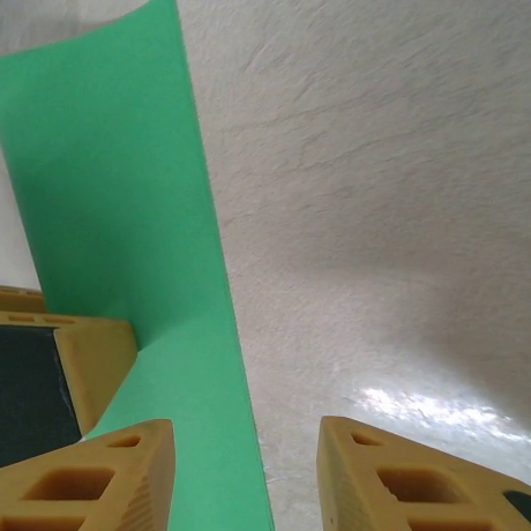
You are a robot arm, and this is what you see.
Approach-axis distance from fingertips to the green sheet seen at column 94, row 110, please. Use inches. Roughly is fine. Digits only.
4
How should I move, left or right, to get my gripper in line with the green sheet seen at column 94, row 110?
left
